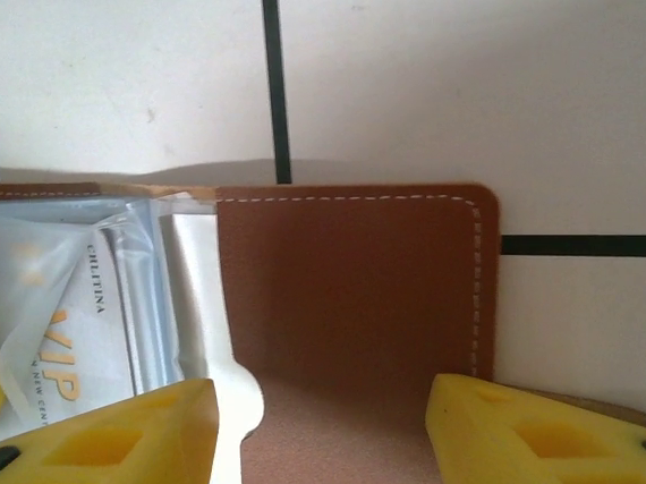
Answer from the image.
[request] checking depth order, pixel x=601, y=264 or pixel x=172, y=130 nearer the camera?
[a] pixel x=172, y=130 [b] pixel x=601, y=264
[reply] b
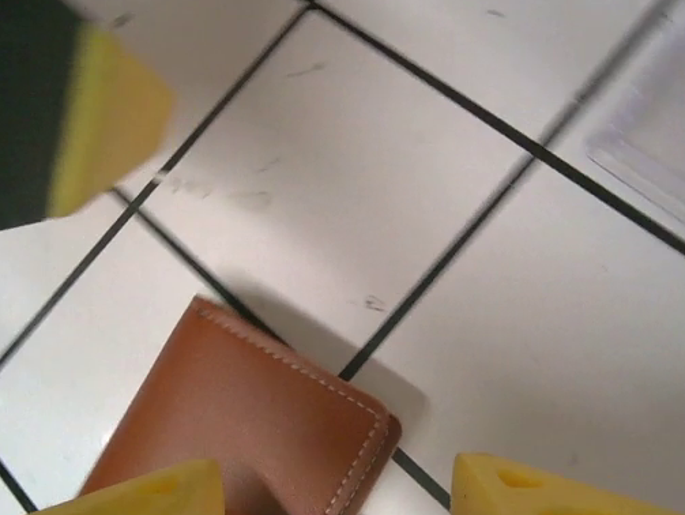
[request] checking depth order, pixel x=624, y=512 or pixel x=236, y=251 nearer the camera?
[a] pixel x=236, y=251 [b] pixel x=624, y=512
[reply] b
